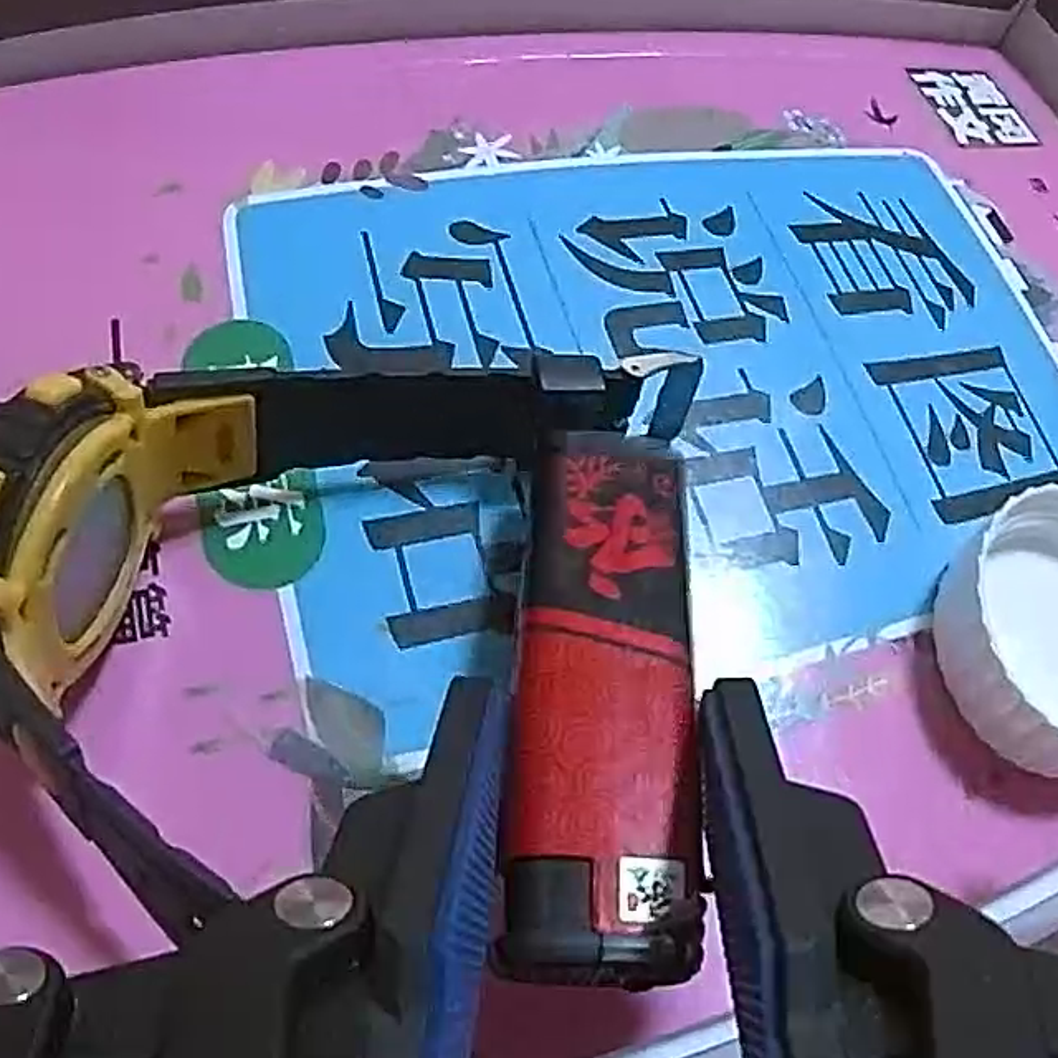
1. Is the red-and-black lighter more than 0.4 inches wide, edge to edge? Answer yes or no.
Yes
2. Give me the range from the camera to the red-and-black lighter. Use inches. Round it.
4 inches
